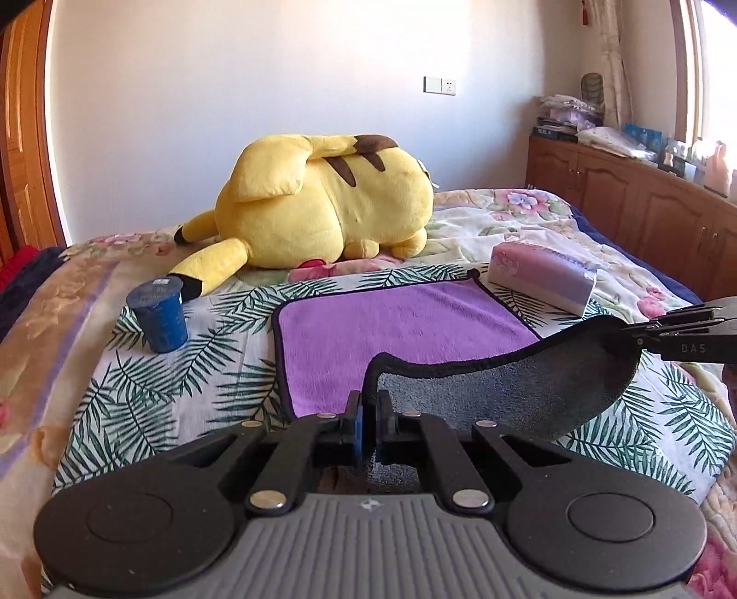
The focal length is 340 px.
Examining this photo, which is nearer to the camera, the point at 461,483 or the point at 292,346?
the point at 461,483

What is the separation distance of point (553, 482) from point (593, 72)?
2204 millimetres

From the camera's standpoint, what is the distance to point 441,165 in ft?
5.01

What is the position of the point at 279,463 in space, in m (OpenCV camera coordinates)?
(-0.021, 0.033, 0.072)

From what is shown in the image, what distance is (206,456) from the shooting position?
7.6cm

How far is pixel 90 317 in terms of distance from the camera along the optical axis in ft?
1.21

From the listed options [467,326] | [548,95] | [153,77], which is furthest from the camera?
[548,95]

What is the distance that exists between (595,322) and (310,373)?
24.4cm

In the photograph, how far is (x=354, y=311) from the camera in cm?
38.8

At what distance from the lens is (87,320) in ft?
1.18

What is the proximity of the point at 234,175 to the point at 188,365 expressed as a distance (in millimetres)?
281

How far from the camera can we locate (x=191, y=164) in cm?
122.1

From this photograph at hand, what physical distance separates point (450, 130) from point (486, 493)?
1.71 metres

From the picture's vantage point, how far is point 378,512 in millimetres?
56

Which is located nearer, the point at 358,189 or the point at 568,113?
the point at 358,189

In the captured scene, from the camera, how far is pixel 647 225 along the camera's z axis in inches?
38.75

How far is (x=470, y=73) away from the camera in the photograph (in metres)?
1.29

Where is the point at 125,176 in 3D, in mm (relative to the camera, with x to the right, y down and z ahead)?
(-1095, -633, 1132)

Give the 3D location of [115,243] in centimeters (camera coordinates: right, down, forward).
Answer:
(-56.7, -16.7, 59.0)

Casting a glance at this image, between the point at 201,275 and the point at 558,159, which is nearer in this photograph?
the point at 201,275

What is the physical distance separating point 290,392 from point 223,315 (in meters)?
0.16

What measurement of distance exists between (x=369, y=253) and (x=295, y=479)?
1.715 ft

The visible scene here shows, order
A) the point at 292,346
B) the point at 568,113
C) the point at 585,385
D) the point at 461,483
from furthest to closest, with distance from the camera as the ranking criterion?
the point at 568,113
the point at 292,346
the point at 585,385
the point at 461,483
